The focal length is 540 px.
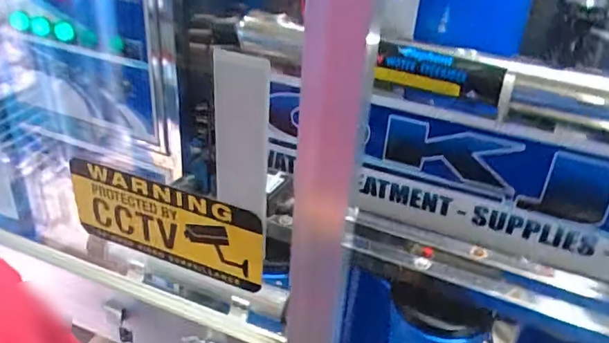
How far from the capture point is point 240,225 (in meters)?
0.520

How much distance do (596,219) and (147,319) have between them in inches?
21.49

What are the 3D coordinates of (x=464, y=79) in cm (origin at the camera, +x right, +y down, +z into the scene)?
(18.4, -10.6, 62.6)

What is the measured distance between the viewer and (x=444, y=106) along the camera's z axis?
2.180 feet

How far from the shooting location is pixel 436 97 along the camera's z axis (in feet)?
2.164

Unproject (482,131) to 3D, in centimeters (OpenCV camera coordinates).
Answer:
(21.6, -4.8, 66.1)

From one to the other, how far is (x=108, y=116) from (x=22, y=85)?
0.191 meters

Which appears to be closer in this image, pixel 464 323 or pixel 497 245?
pixel 464 323

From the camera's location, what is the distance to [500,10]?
961 millimetres

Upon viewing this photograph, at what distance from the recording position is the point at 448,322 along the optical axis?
2.151ft

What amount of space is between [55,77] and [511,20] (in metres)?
0.832

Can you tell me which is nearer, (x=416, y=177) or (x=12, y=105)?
(x=416, y=177)

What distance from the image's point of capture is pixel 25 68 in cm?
99.0

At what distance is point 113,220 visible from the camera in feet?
1.934

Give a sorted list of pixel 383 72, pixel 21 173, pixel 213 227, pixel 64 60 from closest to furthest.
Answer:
pixel 213 227 < pixel 383 72 < pixel 64 60 < pixel 21 173

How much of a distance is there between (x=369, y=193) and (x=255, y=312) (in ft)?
0.835

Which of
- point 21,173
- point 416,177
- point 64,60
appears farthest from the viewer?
point 21,173

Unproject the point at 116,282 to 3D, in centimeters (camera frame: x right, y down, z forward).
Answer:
(-22.0, 13.0, 63.5)

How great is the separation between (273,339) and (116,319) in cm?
20.1

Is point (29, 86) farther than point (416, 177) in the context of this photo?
Yes

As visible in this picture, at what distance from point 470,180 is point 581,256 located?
0.537ft

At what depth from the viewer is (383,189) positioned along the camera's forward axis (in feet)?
2.510

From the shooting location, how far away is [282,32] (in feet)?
2.454
